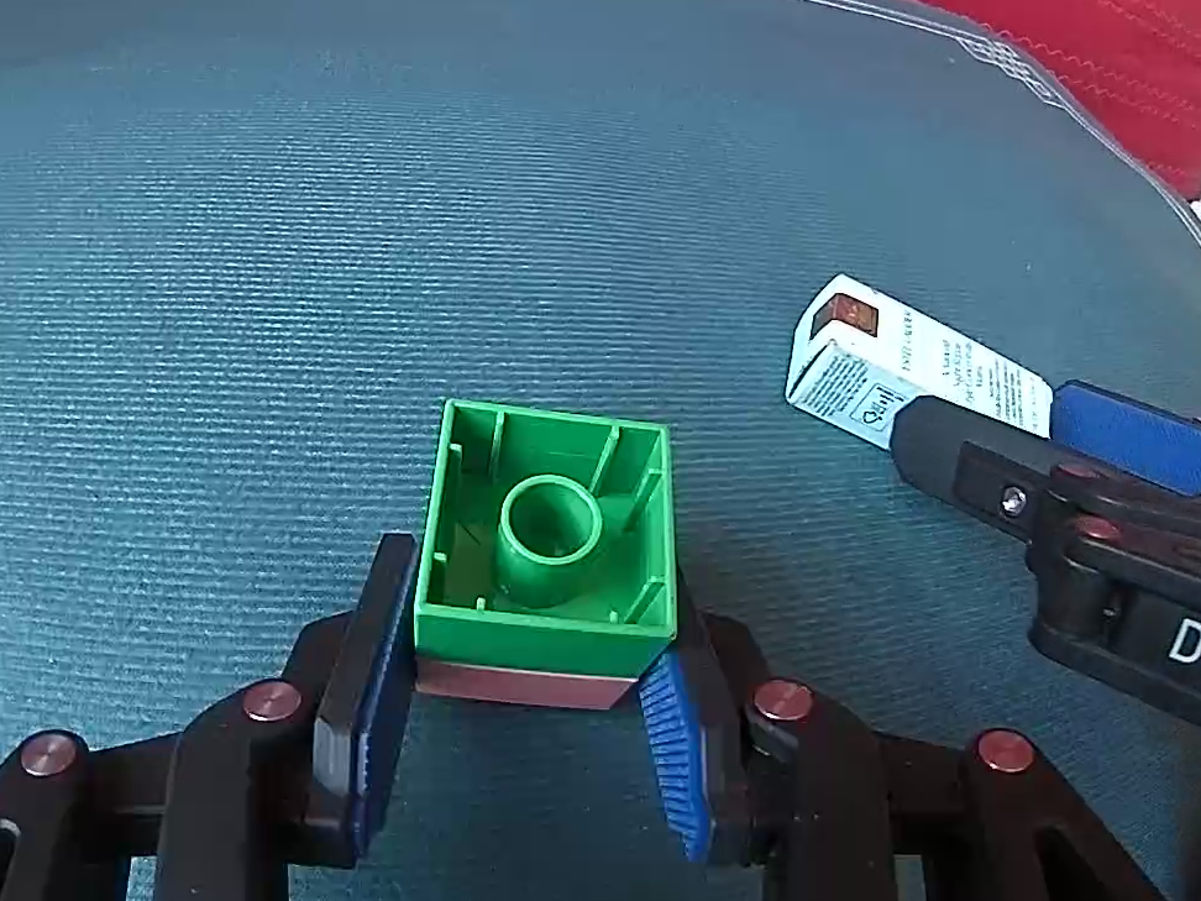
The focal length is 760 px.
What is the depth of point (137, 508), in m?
0.125
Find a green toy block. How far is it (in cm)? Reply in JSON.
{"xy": [540, 487], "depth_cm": 9.6}
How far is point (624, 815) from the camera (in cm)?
10.4
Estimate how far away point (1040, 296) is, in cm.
22.3
